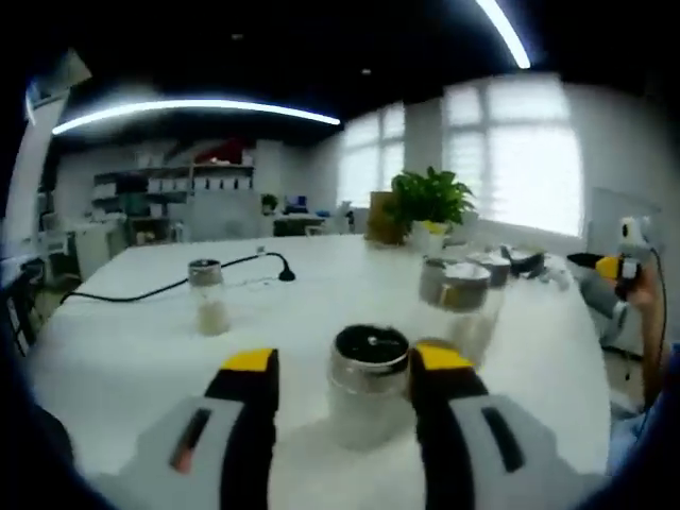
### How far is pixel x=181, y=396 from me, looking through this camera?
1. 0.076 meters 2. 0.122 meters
2. 0.122 meters

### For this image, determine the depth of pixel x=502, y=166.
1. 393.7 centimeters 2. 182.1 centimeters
2. 182.1 centimeters

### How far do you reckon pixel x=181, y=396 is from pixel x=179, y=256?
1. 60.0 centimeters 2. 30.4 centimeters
1. 60.0 centimeters

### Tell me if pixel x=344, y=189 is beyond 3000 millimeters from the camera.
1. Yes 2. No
1. Yes

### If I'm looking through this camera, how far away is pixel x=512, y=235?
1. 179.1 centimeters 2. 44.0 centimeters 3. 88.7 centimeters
1. 179.1 centimeters

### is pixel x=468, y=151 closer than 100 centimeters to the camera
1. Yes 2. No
2. No

